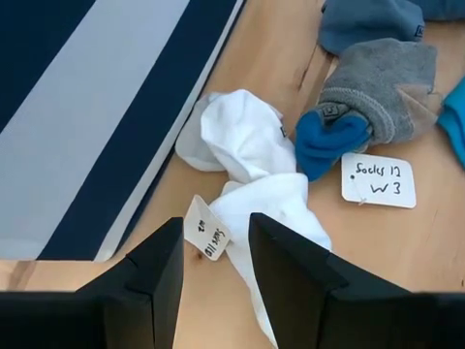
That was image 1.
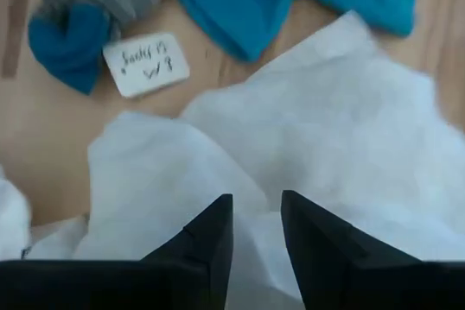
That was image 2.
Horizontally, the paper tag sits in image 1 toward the right.
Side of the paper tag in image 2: left.
